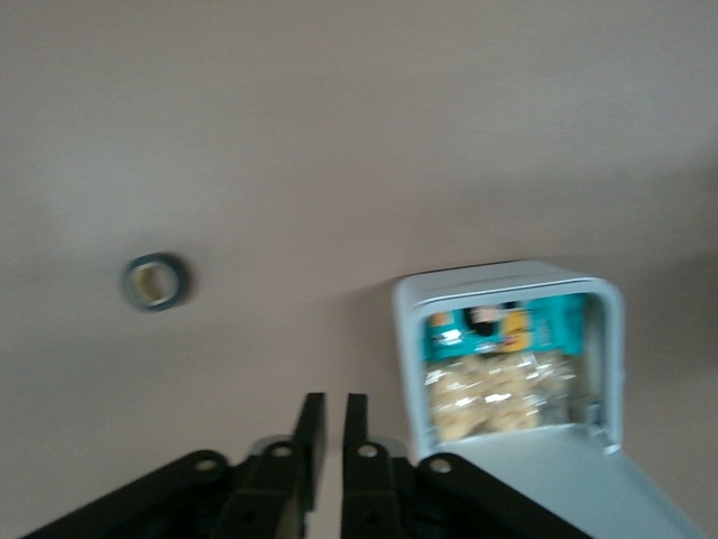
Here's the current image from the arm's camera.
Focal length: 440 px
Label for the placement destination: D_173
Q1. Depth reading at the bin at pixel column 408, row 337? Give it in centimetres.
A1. 30.0 cm

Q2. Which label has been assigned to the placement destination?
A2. D_173

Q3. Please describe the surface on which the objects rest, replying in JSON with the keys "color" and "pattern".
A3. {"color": "light greyish beige", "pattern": "plain"}

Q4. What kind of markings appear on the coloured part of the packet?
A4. It bears printed graphics that include yellow and black areas.

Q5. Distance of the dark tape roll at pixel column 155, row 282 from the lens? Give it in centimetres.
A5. 40.8 cm

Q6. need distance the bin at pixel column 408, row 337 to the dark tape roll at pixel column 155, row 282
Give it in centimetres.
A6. 25.4 cm

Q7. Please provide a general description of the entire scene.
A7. A pale grey container with its lid open holds a packet that is teal at the top and transparent below, with beige pieces visible inside. A dark ring resembling a roll of tape lies to the left of the container on a plain, light surface. The black jaws of a gripper extend into view from the bottom edge.

